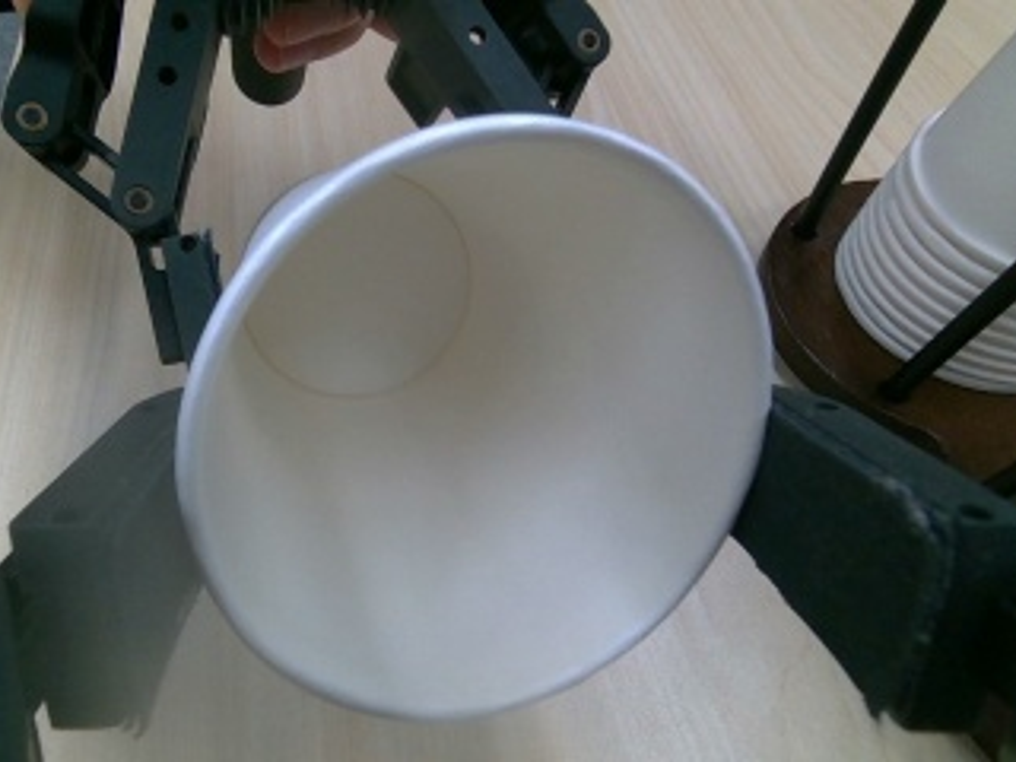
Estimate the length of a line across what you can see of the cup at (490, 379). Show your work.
Real size: about 6.9 cm
Opposite edges: (333, 695), (614, 133)
Apparent size = sqrt((614 - 333)^2 + (695 - 133)^2) = 628 px
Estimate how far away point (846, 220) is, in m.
0.237
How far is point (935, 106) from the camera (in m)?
0.286
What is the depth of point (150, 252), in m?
0.126
